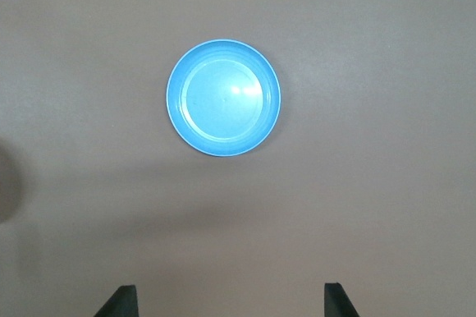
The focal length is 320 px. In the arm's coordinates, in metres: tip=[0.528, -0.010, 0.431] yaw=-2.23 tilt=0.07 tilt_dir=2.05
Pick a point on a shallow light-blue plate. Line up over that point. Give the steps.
Shallow light-blue plate: pixel (223, 98)
Going straight down, the gripper lands at: (250, 164)
Gap right in the picture ≈ -0.045 m
Gap up in the picture ≈ 0.121 m
Picture right, in the arm's axes = (cos(yaw), sin(yaw)) = (cos(-2.23), sin(-2.23)) = (-0.612, -0.790)
Picture up, in the arm's axes = (-sin(yaw), cos(yaw)) = (0.790, -0.612)
Move = gap right × picture right + gap up × picture up = -0.045 × (-0.612, -0.790) + 0.121 × (0.790, -0.612) = (0.123, -0.039) m
Goal = tip + move = (0.528, -0.010) + (0.123, -0.039) = (0.651, -0.049) m
Length of the move = √(0.123² + (-0.039)²) = 0.129 m
Lined up already (within 0.02 m)? 0.129 ≥ 0.02, so no
